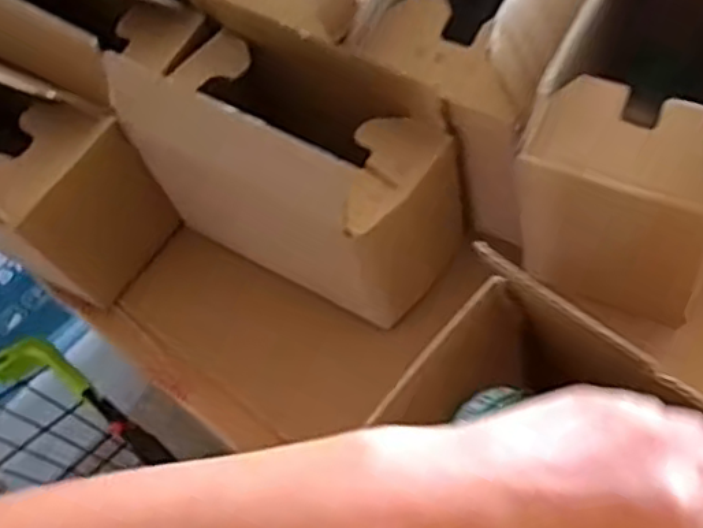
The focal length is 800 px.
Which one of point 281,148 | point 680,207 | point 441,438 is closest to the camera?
point 441,438

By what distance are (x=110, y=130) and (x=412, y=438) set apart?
0.380 meters

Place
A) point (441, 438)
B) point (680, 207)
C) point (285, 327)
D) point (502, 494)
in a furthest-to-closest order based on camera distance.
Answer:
point (285, 327)
point (680, 207)
point (441, 438)
point (502, 494)

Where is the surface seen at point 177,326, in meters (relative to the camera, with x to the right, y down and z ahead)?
(-0.135, 0.049, 0.671)

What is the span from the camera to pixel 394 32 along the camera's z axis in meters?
0.519

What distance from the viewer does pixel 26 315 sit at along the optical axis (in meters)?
1.351

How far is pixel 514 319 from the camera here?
1.426 ft

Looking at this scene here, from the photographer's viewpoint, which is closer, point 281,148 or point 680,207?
point 680,207

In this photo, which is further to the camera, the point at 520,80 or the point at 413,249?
the point at 413,249

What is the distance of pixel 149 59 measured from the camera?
0.588 meters

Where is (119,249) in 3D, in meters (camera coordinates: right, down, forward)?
(-0.171, -0.012, 0.639)

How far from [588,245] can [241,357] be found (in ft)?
1.026

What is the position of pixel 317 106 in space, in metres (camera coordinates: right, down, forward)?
(-0.022, -0.112, 0.574)

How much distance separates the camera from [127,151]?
59.8cm

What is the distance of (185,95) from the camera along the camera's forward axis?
0.574 m

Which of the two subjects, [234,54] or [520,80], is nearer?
[520,80]

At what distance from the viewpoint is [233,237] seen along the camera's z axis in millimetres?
592

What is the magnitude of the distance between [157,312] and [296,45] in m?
0.262

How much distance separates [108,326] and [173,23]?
236 mm

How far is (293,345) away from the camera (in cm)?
70.4

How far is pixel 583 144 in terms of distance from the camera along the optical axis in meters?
0.452

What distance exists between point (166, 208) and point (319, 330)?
163 mm

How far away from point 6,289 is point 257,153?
2.806 feet
